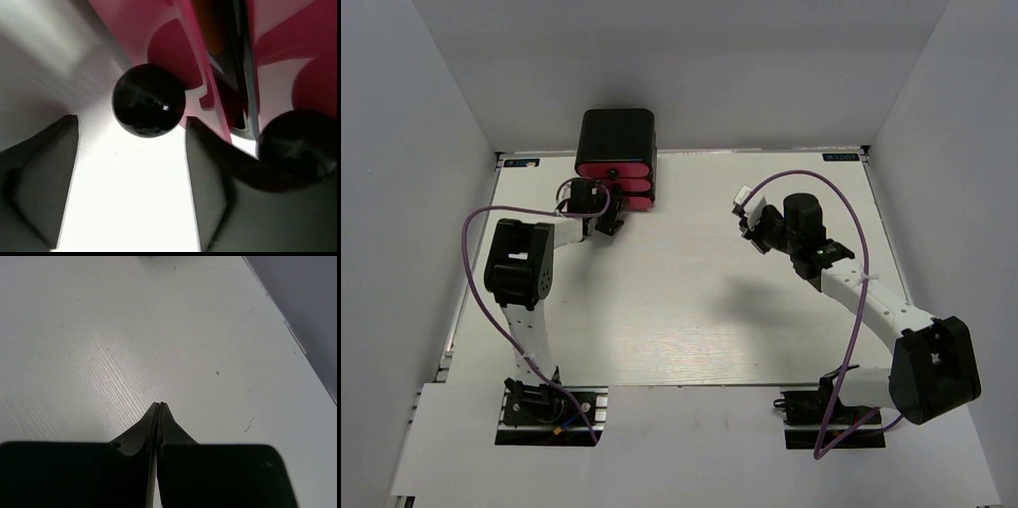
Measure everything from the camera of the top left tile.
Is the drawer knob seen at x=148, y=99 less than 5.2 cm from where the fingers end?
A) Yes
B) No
A
